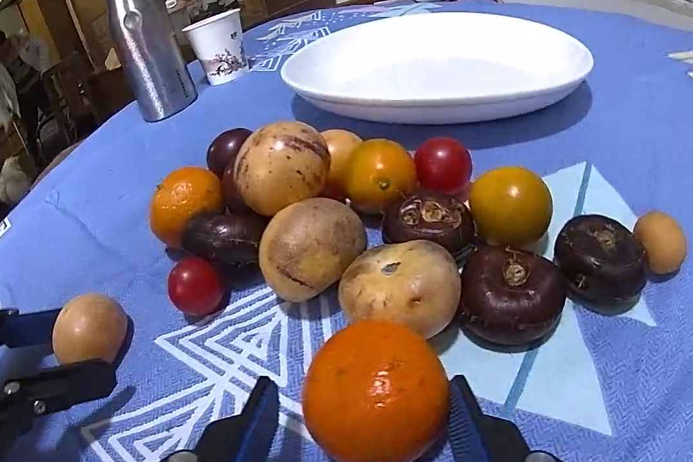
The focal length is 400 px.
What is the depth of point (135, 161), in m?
0.324
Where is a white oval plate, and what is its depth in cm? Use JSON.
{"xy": [442, 65], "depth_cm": 31.7}
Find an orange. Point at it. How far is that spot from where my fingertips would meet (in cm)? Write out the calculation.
Where the fingertips would meet: pixel (366, 394), depth ≈ 12.9 cm
Orange: pixel (373, 402), depth ≈ 10.2 cm
Forward = object depth - fingertip depth = 10.2 - 12.9 = -2.7 cm
Right of the fingertips ≈ 0.2 cm
Down from the fingertips ≈ -0.5 cm
Total distance = √(forward² + right² + down²) = √((-2.7)² + 0.2² + (-0.5)²) = 2.8 cm
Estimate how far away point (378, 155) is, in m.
0.182
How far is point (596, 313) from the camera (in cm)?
14.5
